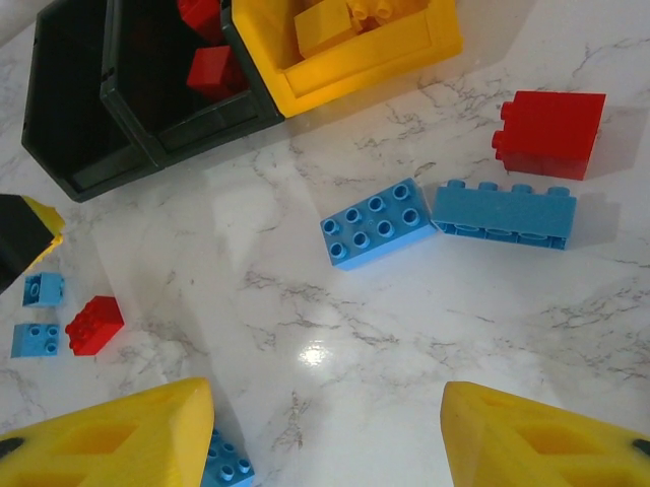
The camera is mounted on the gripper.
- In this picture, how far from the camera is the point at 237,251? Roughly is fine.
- 0.31 metres
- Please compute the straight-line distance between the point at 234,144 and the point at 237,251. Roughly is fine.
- 0.09 metres
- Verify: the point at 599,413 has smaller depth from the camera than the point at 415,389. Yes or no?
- yes
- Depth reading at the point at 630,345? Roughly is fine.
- 0.18 metres
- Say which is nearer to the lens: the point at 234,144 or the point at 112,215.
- the point at 234,144
